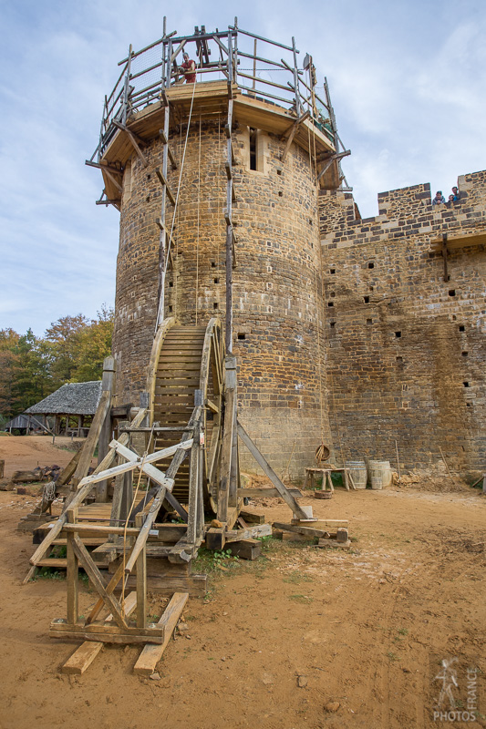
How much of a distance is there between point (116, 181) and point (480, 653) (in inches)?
582

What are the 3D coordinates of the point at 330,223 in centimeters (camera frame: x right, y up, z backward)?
(290, 466, -1388)

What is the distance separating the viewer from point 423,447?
467 inches

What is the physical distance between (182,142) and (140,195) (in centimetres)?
192

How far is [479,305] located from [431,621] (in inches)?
414

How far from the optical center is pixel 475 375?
11680mm

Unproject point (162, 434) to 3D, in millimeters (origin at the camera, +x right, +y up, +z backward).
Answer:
(-1020, -887, -5332)

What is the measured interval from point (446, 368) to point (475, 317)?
1.68 m

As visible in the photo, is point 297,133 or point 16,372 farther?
point 16,372

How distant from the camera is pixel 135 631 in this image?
3.22 metres

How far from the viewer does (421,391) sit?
1211 centimetres

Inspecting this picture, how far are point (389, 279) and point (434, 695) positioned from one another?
1185 cm

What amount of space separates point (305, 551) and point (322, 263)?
10.1m

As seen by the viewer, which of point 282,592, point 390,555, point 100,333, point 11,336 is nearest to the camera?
point 282,592

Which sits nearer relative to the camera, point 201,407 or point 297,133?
point 201,407

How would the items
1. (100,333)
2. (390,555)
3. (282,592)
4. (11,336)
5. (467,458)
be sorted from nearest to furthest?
(282,592) < (390,555) < (467,458) < (100,333) < (11,336)

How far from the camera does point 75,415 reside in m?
25.7

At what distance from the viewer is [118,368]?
12164 mm

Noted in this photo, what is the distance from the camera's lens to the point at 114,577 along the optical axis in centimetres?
320

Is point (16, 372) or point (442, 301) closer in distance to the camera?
point (442, 301)

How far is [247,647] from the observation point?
130 inches

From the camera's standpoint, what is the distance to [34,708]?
258cm

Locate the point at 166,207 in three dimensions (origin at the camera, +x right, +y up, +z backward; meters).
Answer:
(-2.14, 4.39, -11.70)
